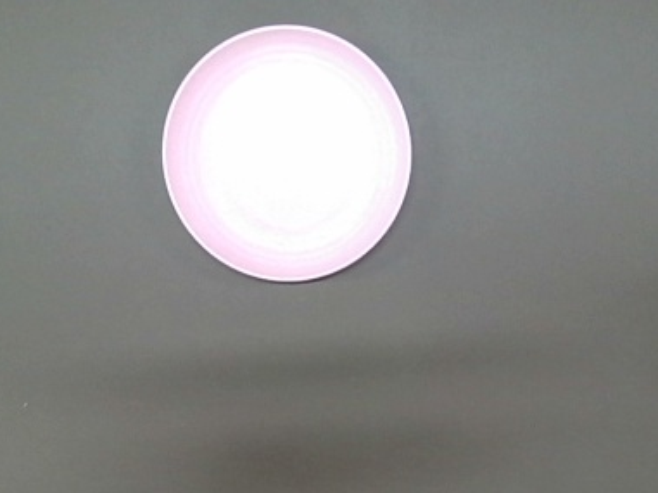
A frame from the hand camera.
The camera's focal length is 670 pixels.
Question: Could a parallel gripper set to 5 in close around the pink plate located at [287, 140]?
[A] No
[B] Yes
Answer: [A] No

